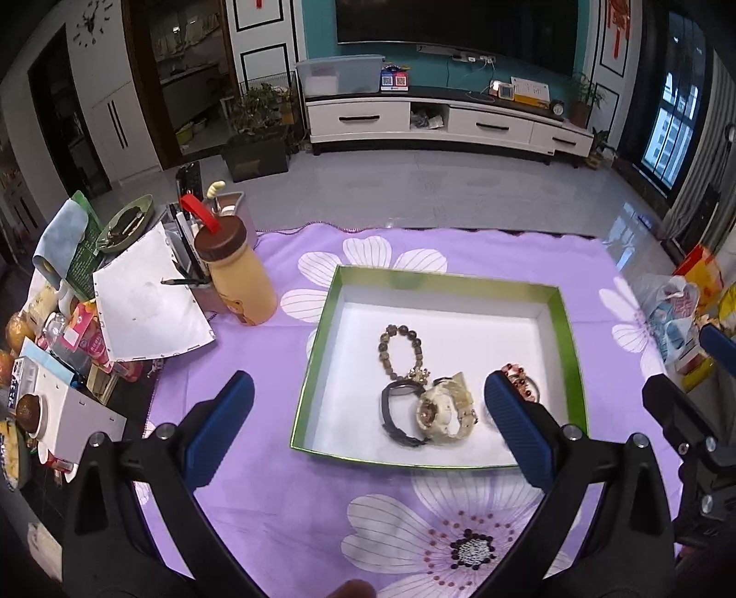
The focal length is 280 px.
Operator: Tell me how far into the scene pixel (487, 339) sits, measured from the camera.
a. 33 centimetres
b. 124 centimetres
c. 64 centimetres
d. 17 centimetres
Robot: a. 33 centimetres
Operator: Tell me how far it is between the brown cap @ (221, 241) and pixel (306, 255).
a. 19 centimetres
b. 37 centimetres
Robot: a. 19 centimetres
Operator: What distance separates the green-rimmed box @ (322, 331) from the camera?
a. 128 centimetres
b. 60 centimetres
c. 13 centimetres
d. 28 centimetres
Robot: d. 28 centimetres
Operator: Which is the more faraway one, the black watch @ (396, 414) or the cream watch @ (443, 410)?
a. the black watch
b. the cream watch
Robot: a. the black watch
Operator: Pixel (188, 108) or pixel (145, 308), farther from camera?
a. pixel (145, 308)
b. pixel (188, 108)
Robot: b. pixel (188, 108)
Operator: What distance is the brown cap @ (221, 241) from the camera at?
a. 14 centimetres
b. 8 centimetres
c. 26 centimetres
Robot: c. 26 centimetres
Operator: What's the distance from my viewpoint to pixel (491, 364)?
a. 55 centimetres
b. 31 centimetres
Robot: b. 31 centimetres
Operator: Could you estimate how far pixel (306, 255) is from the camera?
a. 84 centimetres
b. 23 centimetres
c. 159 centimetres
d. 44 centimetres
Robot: d. 44 centimetres
